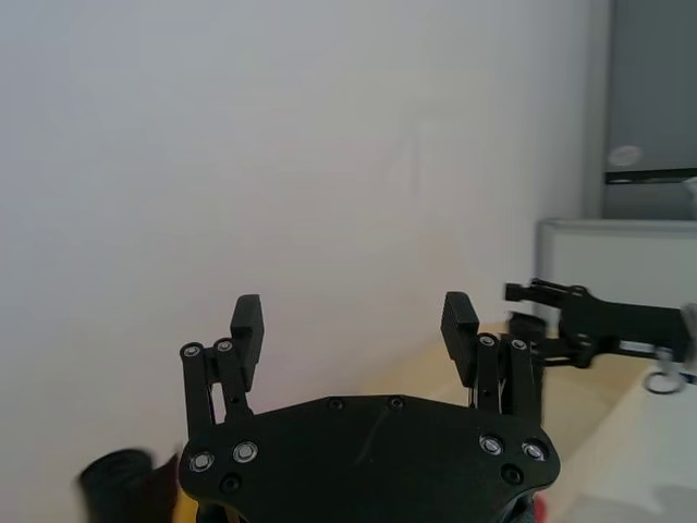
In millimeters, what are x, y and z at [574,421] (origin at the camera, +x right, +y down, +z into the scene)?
(303, 208, 572)

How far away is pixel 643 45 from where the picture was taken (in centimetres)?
104.0

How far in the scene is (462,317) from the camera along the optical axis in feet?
0.530

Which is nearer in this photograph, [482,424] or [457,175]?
[482,424]

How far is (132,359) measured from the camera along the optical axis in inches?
16.31

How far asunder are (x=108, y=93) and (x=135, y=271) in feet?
0.527

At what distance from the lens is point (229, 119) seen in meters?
0.450

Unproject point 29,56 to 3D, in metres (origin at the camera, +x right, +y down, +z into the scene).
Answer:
(-0.250, -0.165, 0.334)

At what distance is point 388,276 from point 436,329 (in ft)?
0.547

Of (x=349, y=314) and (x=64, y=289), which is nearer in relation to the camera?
(x=64, y=289)

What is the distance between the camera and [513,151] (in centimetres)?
85.6

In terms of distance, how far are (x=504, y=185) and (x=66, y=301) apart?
75.4 cm

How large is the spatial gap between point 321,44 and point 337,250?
255 mm

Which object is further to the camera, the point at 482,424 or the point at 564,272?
the point at 564,272

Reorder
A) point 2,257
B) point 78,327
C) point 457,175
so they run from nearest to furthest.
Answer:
point 2,257
point 78,327
point 457,175

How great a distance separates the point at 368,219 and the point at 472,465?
52.5cm

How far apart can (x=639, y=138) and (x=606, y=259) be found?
41.9 centimetres

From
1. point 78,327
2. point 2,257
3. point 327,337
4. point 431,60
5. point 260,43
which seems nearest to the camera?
point 2,257

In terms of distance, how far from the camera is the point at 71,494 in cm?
39.1

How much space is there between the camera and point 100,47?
1.194 feet

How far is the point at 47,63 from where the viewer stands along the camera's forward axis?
341mm

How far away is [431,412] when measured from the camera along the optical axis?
109 mm

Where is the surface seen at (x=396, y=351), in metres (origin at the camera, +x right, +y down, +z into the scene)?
(0.075, 0.134, 0.680)
